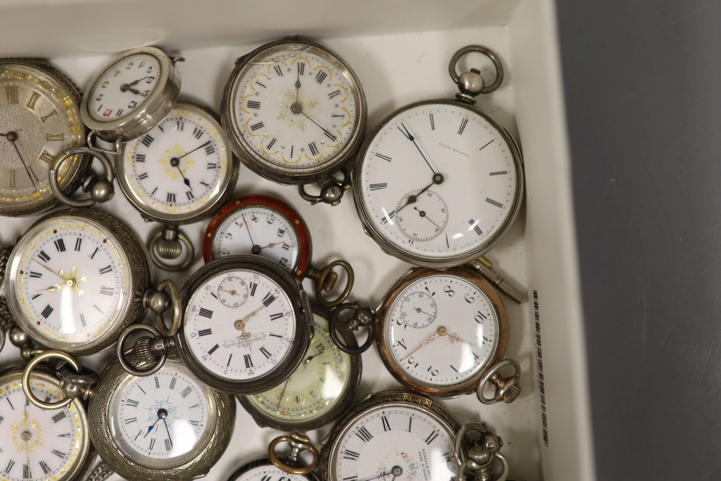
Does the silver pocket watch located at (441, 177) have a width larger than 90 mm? No
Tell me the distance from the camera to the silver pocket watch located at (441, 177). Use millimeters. 190 mm
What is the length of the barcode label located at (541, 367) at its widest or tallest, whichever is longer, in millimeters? 48 mm
